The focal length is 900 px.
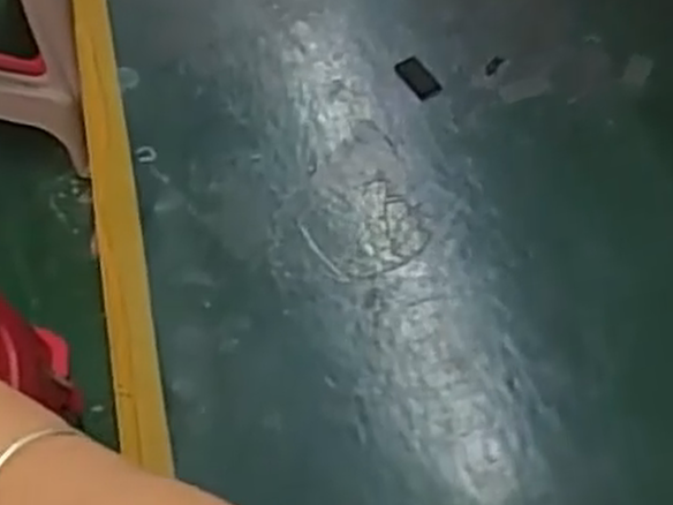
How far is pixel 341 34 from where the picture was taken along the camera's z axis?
397 millimetres

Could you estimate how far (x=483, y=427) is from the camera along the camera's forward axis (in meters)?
0.287

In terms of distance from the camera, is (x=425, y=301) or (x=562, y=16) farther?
(x=562, y=16)

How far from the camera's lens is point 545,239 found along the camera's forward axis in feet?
1.065

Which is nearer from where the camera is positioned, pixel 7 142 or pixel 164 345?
pixel 164 345

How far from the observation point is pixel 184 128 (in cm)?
37.4

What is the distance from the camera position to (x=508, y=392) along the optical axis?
0.293 meters

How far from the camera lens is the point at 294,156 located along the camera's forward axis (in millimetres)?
358

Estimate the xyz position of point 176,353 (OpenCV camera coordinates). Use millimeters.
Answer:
(-55, 34, 317)

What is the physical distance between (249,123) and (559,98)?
130 millimetres

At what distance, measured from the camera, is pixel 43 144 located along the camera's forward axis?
123.9cm

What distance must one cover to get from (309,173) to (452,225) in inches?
2.43

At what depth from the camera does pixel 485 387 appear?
29.5 cm

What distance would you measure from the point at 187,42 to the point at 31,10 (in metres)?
0.786

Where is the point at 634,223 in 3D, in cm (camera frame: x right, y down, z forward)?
(11.1, -1.1, 32.8)

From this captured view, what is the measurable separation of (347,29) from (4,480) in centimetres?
23.7

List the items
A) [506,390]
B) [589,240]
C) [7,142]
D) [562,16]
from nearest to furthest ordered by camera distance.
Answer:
[506,390] < [589,240] < [562,16] < [7,142]

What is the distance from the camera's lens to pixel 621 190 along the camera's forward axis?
337 mm

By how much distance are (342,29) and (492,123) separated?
8.8 cm

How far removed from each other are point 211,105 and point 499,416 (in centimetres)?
18.1

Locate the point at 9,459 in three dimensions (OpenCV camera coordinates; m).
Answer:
(-0.089, 0.056, 0.256)

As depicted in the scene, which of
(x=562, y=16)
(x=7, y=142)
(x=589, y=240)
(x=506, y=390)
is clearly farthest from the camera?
(x=7, y=142)
